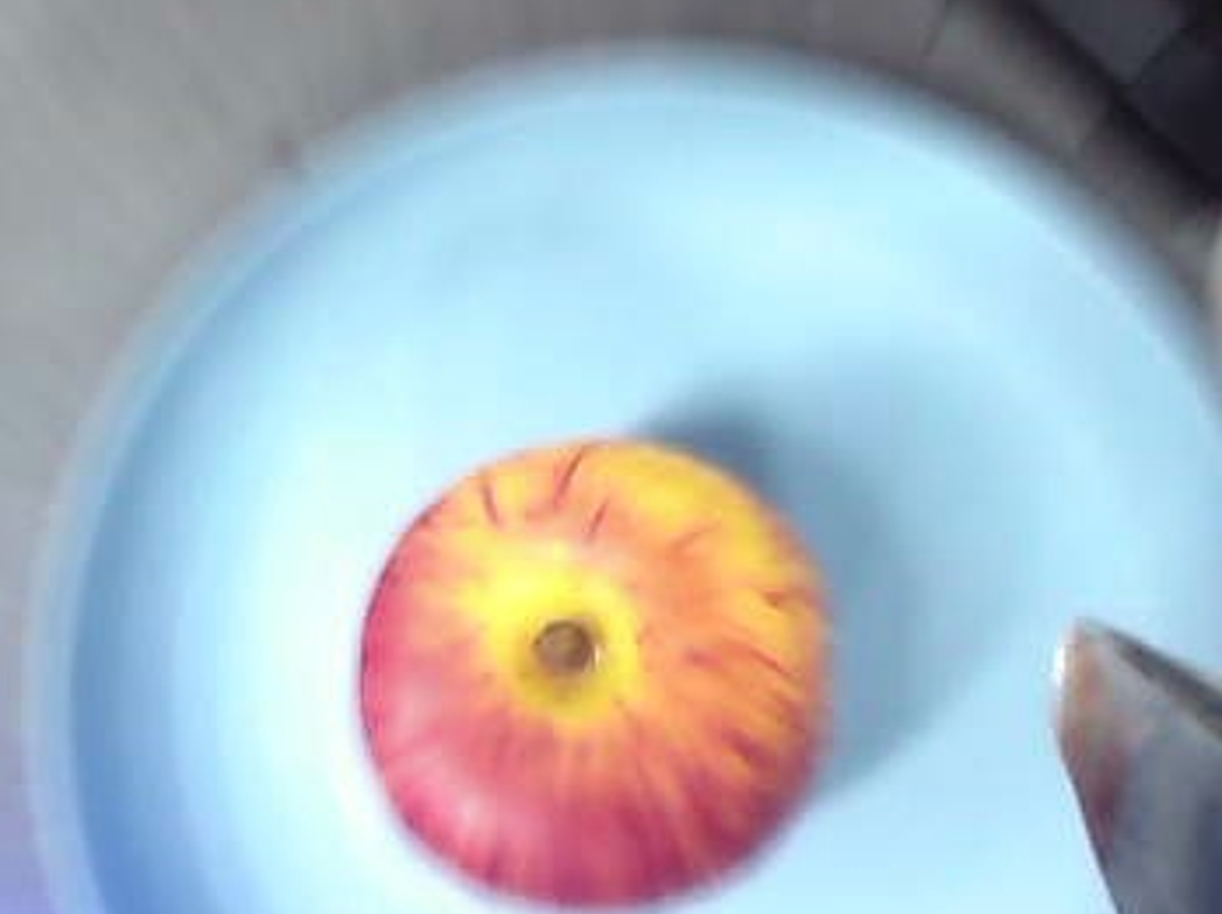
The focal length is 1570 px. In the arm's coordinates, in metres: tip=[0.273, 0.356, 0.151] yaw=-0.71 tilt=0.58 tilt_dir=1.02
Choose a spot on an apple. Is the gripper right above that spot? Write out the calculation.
Apple: at (593, 663)
Going straight down, the gripper lands at: (576, 668)
Offset right in the image ≈ 0.002 m
Offset up in the image ≈ 0.001 m
Image right, in the arm's axes = (cos(yaw), sin(yaw)) = (cos(-0.71), sin(-0.71)) = (0.758, -0.652)
Image up, in the arm's axes = (-sin(yaw), cos(yaw)) = (0.652, 0.758)
Move = offset right * image right + offset up * image up = 0.002 * (0.758, -0.652) + 0.001 * (0.652, 0.758) = (0.002, -0.001) m
Target = tip + move = (0.273, 0.356) + (0.002, -0.001) = (0.275, 0.355) m
Distance to move = sqrt(0.002^2 + (-0.001)^2) = 0.002 m
Lined up (within 0.02 m)? 0.002 < 0.02, so yes
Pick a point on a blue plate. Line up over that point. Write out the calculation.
Blue plate: at (765, 260)
Going straight down, the gripper lands at: (576, 668)
Offset right in the image ≈ 0.029 m
Offset up in the image ≈ 0.069 m
Image right, in the arm's axes = (cos(yaw), sin(yaw)) = (cos(-0.71), sin(-0.71)) = (0.758, -0.652)
Image up, in the arm's axes = (-sin(yaw), cos(yaw)) = (0.652, 0.758)
Move = offset right * image right + offset up * image up = 0.029 * (0.758, -0.652) + 0.069 * (0.652, 0.758) = (0.067, 0.033) m
Target = tip + move = (0.273, 0.356) + (0.067, 0.033) = (0.340, 0.389) m
Distance to move = sqrt(0.067^2 + 0.033^2) = 0.075 m
Already lined up (within 0.02 m)? 0.075 >= 0.02, so no
